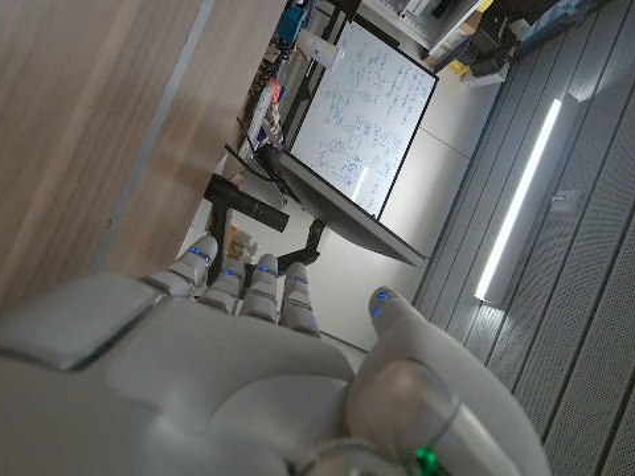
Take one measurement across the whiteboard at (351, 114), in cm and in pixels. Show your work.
True size ≈ 75.1 cm
Opposite edges: (314, 98), (410, 140)
Size in the image = sqrt((410 - 314)^2 + (140 - 98)^2) = 105 px
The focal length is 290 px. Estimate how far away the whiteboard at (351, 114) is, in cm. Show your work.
Distance from the camera = focal length * true size / size in the image = 290 * 75.1 / 105 = 207.4 cm
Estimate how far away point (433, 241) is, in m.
2.506
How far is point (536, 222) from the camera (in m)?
1.715
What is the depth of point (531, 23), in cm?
219.6
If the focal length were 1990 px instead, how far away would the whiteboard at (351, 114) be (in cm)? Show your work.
Distance from the camera = focal length * true size / size in the image = 1990 * 75.1 / 105 = 1423.3 cm
